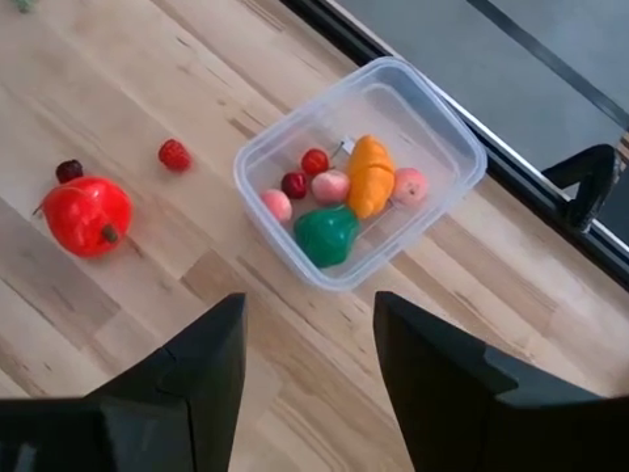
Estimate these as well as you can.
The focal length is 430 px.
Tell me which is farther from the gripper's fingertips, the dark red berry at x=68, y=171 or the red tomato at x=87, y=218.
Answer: The dark red berry.
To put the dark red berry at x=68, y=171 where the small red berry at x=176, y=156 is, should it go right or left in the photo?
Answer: Right.
